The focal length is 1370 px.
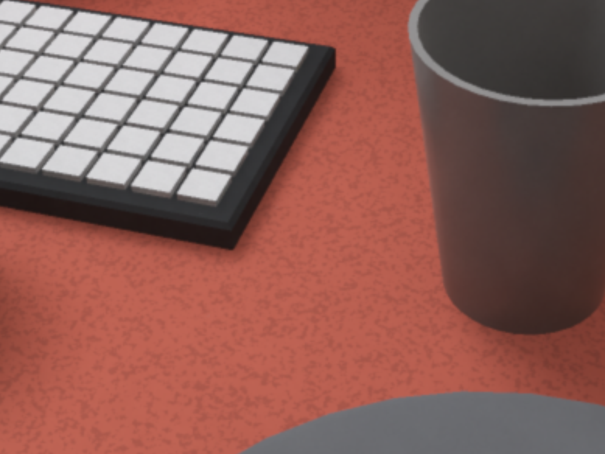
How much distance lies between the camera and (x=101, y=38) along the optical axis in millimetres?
620

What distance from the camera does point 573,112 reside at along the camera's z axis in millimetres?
406

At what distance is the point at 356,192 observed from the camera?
0.550m

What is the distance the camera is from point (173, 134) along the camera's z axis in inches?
21.92

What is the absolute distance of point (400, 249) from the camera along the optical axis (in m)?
0.523

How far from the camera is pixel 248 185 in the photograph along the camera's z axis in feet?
1.752

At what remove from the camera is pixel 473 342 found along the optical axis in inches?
19.02

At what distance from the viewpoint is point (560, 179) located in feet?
1.400
